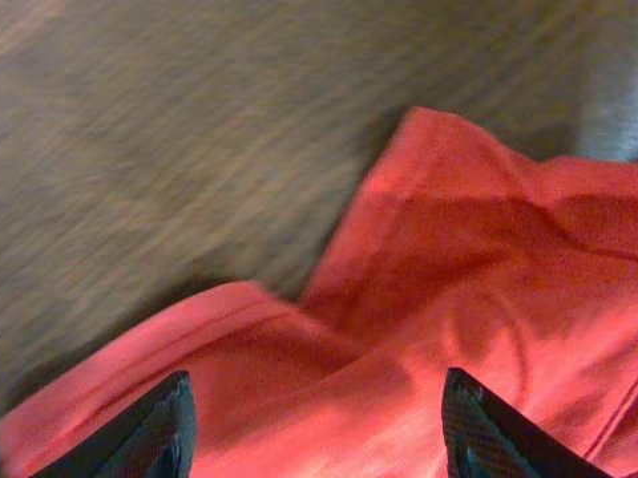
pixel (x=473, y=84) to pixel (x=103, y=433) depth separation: 7.4 centimeters.
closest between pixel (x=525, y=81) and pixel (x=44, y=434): Pixel (x=44, y=434).
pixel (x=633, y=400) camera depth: 11.9 centimeters.
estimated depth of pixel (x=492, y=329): 11.0 centimeters.
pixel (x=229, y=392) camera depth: 11.4 centimeters.
